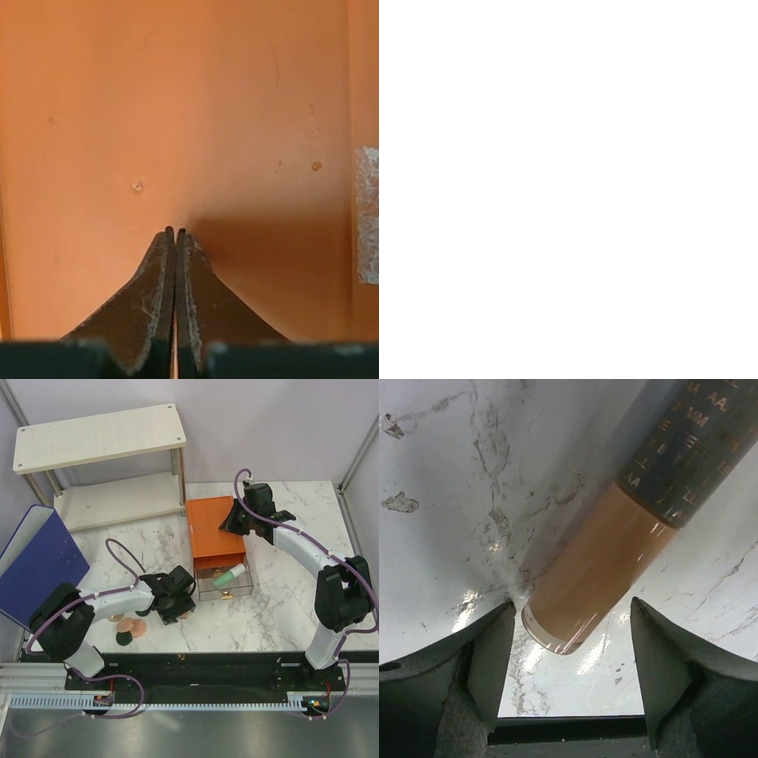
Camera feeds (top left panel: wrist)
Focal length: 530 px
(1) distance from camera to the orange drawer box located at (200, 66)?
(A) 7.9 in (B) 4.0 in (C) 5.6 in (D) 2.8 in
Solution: (C)
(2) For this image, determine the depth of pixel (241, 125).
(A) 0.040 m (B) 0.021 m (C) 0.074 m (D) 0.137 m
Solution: (D)
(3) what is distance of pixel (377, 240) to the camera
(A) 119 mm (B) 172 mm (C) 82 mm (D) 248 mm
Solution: (A)
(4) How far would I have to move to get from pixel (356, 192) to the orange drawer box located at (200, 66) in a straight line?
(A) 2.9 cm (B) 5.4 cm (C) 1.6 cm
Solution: (B)
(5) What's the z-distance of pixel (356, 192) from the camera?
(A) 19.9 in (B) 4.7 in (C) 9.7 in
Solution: (B)
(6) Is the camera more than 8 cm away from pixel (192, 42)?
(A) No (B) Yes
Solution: (B)
